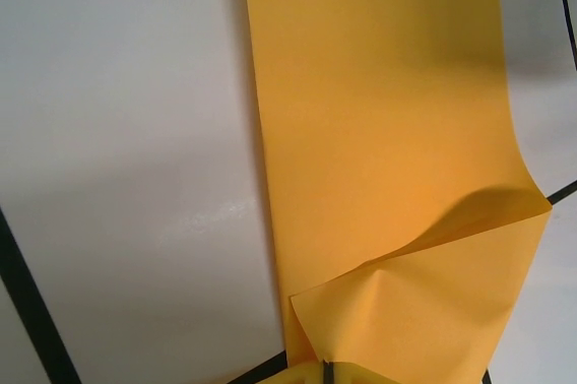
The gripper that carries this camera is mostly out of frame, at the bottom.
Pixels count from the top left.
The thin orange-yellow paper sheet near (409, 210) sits 5.1 cm from the gripper's fingertips.
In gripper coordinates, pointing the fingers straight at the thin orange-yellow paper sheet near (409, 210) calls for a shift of 2.3 cm right and 2.9 cm up.
